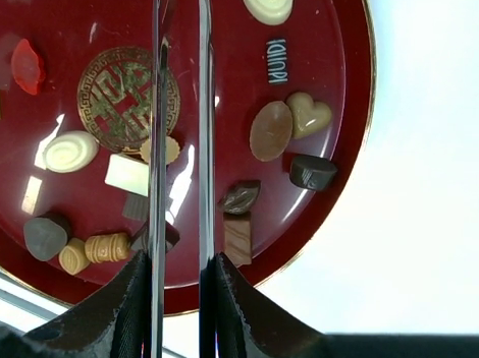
Counting pixel columns from the left edge, does the plate seen at [86, 21] come before the middle column?
Answer:
Yes
Would a gripper starting at the right edge of the image have more or less risk of hitting the plate seen at [86, 21] than one at the left edge?
Answer:
Less
